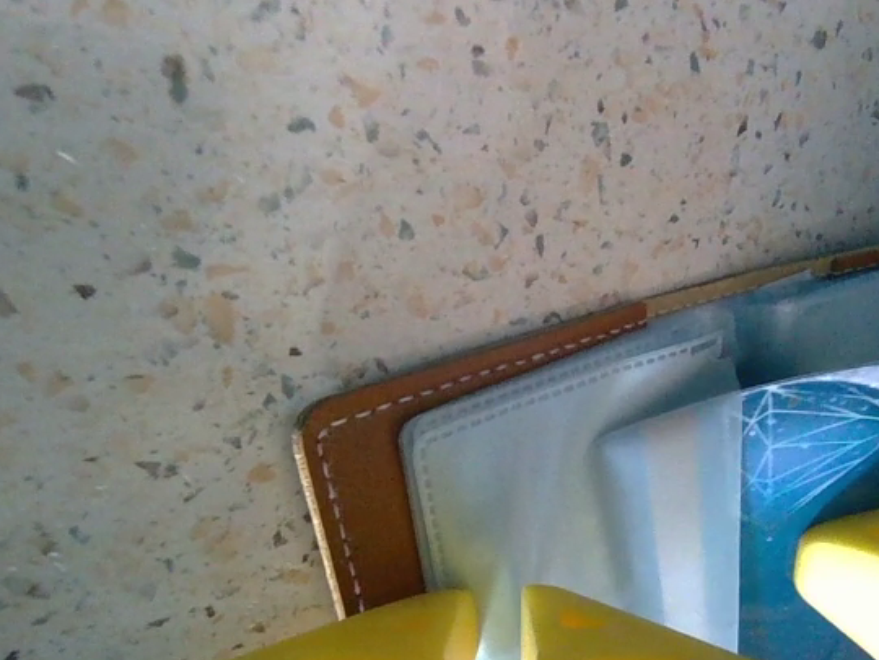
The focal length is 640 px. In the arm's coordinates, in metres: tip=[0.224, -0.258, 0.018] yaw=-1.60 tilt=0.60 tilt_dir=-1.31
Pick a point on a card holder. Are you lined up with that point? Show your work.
Card holder: pixel (360, 466)
Going straight down, the gripper lands at: (484, 610)
Error right in the image ≈ -0.016 m
Error up in the image ≈ 0.027 m
Image right, in the arm's axes = (cos(yaw), sin(yaw)) = (cos(-1.60), sin(-1.60)) = (-0.029, -1.000)
Image up, in the arm's axes = (-sin(yaw), cos(yaw)) = (1.000, -0.029)
Move = error right * image right + error up * image up = -0.016 * (-0.029, -1.000) + 0.027 * (1.000, -0.029) = (0.027, 0.015) m
Goal = tip + move = (0.224, -0.258) + (0.027, 0.015) = (0.251, -0.243) m
Length of the move = sqrt(0.027^2 + 0.015^2) = 0.031 m
Lined up (within 0.02 m)? 0.031 >= 0.02, so no
